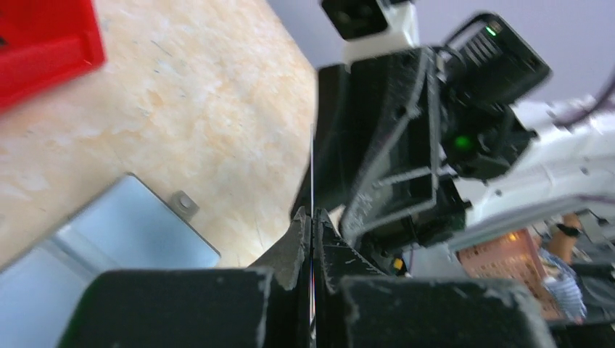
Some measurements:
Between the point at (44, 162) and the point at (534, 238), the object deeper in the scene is the point at (534, 238).
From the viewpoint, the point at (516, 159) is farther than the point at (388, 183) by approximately 4.9 in.
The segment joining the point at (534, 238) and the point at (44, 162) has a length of 35.6 in.
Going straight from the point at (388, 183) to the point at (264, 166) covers 9.1 in.
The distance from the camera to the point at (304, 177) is 7.9 in.
